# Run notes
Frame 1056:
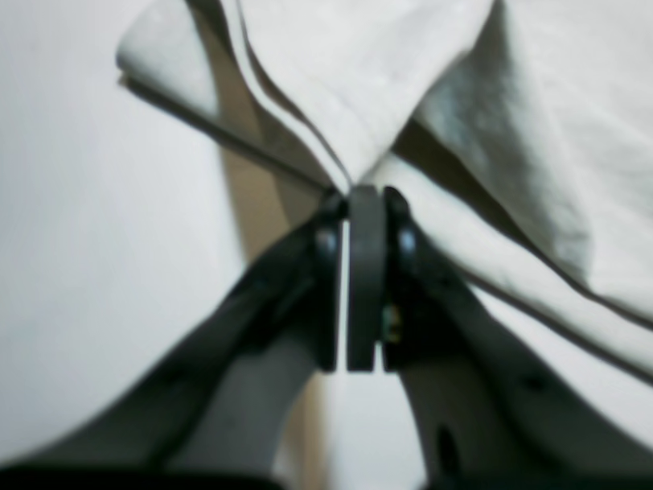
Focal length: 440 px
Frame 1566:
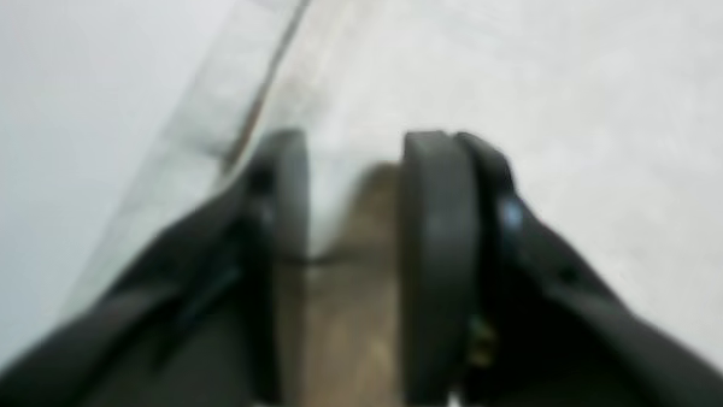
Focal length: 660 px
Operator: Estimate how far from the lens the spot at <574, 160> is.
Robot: 135 mm
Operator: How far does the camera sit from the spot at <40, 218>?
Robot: 125 mm
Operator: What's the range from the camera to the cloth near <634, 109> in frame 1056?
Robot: 190 mm
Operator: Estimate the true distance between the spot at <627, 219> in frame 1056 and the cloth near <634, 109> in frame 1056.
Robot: 54 mm
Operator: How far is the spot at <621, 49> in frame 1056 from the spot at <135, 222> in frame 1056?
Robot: 226 mm
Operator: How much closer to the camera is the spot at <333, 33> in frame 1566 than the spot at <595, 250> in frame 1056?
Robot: 37 mm
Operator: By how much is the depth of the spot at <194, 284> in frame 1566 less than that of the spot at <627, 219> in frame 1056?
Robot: 97 mm
